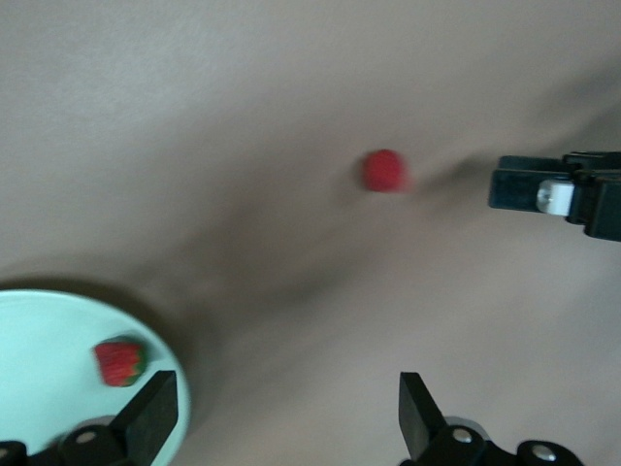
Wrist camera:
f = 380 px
**Question:** Looking at the image, is the plate at [40, 331] situated on the gripper's left or right?
**Answer:** left

**Question:** How much does the wrist need to advance for the fingertips to be even with the plate at [40, 331], in cm? Round it.
**Answer:** 9 cm

